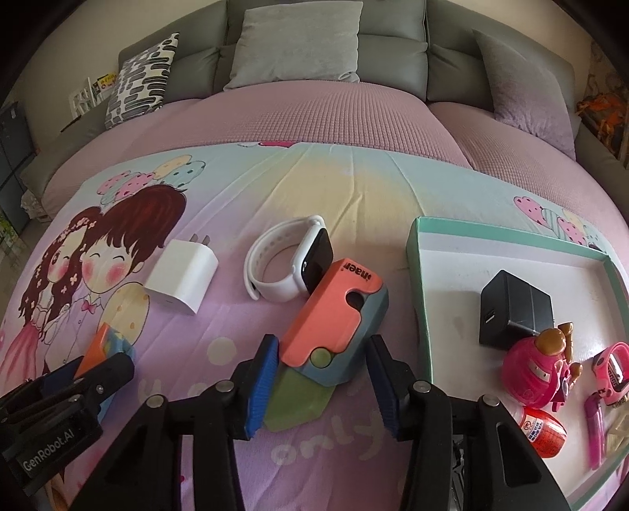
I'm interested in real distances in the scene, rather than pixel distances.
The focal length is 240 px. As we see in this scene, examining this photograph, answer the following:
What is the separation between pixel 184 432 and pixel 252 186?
8.24 inches

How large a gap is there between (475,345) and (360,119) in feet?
1.232

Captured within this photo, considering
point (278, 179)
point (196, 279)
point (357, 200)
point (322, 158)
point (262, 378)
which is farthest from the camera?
point (322, 158)

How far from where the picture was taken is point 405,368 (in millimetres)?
88

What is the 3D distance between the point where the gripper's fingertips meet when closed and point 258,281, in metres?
0.055

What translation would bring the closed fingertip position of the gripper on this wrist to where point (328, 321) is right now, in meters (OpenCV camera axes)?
(0.004, -0.015, -0.013)

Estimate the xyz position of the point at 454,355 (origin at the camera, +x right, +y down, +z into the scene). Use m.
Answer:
(0.081, 0.047, 0.123)

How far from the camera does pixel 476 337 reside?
12.8 centimetres

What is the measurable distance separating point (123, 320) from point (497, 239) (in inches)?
11.75

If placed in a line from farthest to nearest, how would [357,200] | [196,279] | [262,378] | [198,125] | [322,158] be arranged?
[198,125] → [322,158] → [357,200] → [196,279] → [262,378]

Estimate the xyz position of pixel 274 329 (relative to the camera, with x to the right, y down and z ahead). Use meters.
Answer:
(-0.026, 0.031, 0.141)

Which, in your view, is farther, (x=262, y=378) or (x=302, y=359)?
(x=302, y=359)

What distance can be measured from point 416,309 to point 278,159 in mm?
214

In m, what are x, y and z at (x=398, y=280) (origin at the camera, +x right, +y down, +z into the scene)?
(0.053, 0.002, 0.157)

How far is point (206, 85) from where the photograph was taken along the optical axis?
0.657 meters

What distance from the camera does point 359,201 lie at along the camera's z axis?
0.651 feet

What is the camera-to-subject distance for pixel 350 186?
0.211 metres

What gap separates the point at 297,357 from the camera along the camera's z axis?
0.349ft

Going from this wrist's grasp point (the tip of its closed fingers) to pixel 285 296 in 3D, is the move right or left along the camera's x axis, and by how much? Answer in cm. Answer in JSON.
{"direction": "left", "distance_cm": 2.0}

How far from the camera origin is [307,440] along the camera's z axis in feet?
0.349

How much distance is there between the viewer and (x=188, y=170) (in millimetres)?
244

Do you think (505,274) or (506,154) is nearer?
(505,274)

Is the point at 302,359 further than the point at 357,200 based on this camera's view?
No

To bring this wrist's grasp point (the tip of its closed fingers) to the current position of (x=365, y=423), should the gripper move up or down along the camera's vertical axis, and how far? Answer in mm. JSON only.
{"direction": "down", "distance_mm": 41}

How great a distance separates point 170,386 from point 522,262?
28.5 centimetres

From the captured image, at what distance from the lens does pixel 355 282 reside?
130mm

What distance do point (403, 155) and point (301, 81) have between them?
1.575ft
